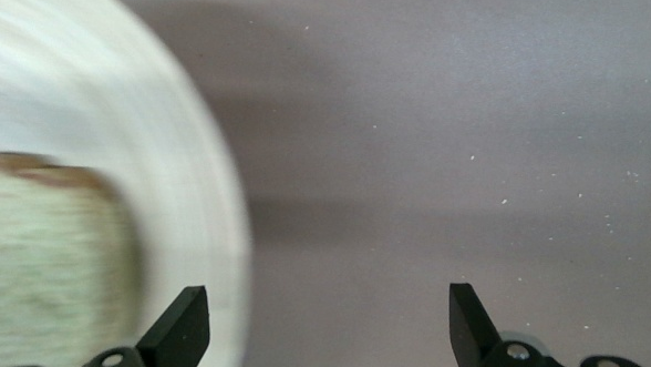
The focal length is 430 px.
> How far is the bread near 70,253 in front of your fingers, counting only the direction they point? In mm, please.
48 millimeters.
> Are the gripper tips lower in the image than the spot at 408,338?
No.
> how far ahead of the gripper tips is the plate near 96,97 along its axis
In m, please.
0.078 meters.
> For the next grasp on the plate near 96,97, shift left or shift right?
Left.
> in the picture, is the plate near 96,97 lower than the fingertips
No.
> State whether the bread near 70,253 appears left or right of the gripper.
Left.
